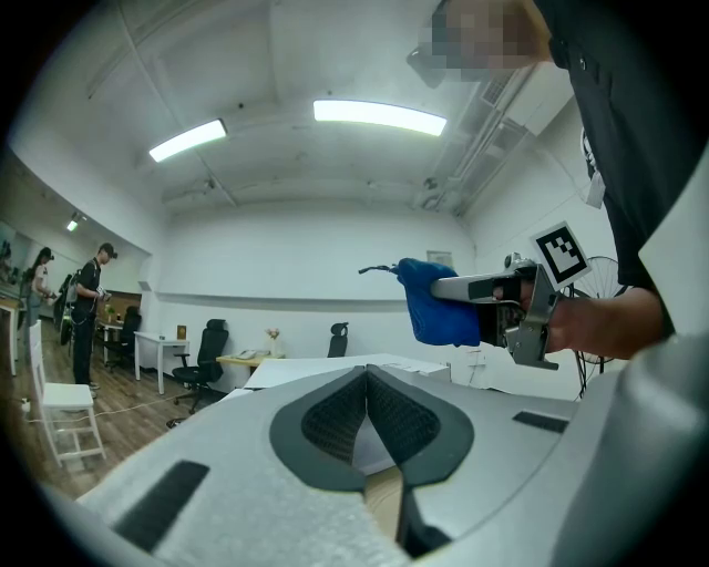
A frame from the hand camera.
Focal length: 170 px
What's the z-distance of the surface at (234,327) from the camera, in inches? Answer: 76.6 inches
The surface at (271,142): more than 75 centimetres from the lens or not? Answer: yes
